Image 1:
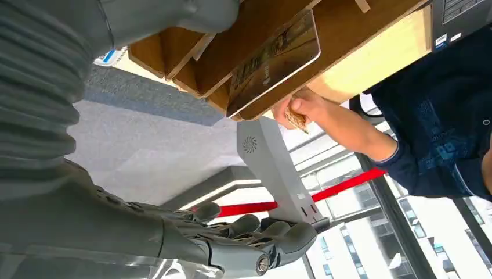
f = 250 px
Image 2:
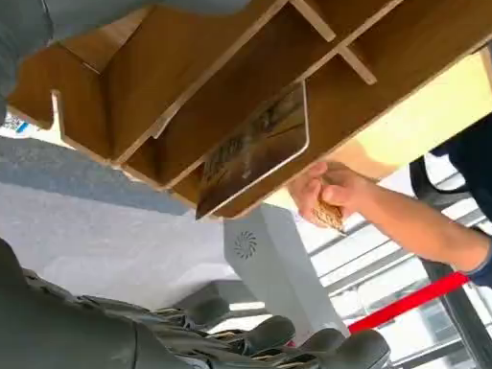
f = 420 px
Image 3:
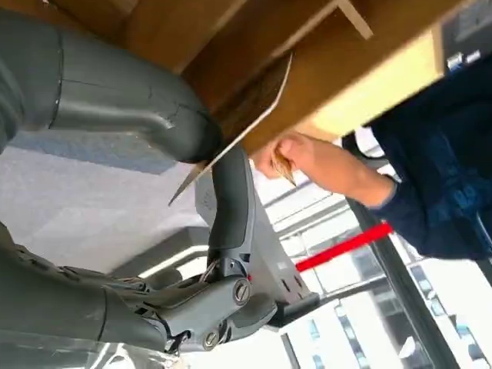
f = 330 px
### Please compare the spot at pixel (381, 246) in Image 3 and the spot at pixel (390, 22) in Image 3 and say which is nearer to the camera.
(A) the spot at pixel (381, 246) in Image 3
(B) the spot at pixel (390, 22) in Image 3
B

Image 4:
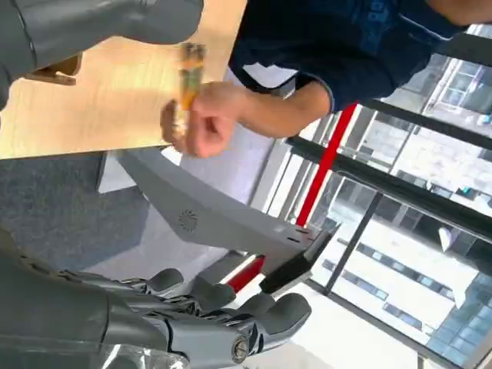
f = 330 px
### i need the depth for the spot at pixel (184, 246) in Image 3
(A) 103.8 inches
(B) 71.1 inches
A

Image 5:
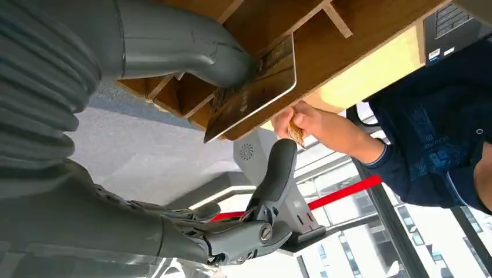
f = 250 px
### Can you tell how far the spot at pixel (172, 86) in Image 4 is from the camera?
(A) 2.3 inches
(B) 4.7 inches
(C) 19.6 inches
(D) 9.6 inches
C

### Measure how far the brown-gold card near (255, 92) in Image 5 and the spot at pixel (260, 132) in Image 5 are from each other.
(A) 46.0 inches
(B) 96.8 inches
A

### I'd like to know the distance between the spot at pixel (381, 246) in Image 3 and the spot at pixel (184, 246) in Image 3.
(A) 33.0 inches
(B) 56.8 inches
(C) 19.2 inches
B

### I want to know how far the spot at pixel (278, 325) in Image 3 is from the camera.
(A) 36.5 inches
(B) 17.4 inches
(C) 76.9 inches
A

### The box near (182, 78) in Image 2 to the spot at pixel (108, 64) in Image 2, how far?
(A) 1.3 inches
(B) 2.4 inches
B

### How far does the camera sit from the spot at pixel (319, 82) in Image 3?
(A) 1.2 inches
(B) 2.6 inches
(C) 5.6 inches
C

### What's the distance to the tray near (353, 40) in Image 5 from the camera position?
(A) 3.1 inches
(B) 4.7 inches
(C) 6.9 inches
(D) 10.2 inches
B

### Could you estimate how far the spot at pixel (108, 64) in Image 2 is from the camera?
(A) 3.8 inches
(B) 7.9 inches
B

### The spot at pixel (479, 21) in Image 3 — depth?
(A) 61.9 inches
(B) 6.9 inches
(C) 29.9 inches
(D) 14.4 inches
D

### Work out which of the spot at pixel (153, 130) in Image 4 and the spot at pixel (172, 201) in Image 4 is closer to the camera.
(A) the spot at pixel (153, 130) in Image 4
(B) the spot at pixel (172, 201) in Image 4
A

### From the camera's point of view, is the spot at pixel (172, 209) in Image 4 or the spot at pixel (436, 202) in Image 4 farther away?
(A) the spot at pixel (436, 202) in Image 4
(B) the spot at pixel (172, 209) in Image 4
A

